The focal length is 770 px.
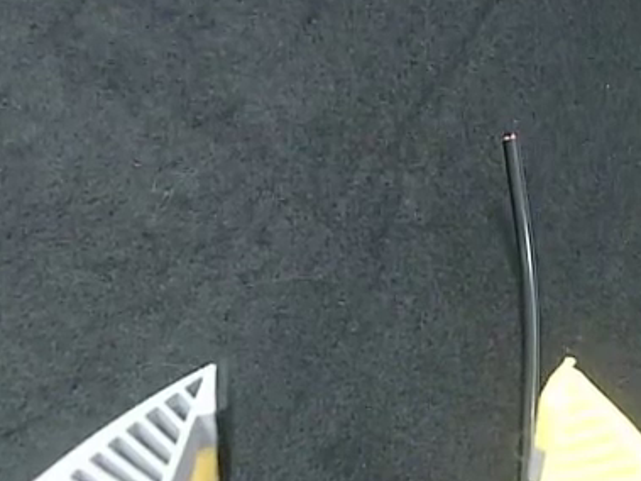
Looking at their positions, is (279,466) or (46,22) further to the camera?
(46,22)

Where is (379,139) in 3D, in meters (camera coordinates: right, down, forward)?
(0.020, -0.034, 0.260)

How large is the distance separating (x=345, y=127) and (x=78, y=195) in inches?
3.56

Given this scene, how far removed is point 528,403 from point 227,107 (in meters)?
0.131

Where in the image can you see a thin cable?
(526,261)

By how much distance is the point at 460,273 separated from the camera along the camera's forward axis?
246 mm

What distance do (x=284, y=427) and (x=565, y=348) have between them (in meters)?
0.092

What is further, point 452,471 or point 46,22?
point 46,22

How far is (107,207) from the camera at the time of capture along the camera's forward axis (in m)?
0.228

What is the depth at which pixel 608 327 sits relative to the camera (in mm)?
250

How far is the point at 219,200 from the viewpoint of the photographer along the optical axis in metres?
0.238

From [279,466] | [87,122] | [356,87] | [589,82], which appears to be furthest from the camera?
[589,82]

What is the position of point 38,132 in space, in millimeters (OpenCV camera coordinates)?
(-87, -33, 233)

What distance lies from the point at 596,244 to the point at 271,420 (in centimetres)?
12.5

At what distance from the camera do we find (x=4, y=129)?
0.231 meters

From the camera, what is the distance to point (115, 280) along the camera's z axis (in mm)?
219

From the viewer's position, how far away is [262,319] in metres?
0.225

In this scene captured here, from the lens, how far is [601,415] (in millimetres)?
113
